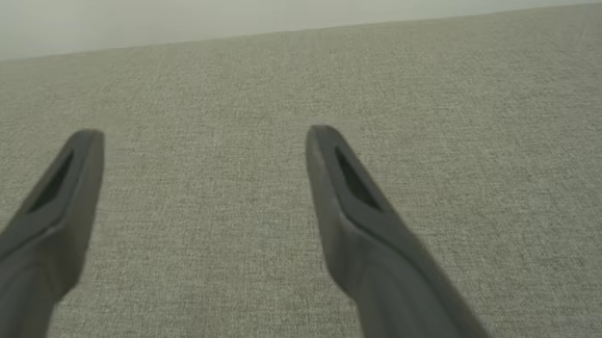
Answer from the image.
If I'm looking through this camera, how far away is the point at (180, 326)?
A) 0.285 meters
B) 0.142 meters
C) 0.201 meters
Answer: C
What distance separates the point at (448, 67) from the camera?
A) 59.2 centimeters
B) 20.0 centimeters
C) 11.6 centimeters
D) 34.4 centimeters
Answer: D
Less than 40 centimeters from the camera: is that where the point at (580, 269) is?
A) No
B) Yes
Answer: B
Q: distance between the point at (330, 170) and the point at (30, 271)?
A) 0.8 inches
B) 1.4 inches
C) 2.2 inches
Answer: C
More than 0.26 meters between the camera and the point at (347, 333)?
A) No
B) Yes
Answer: A
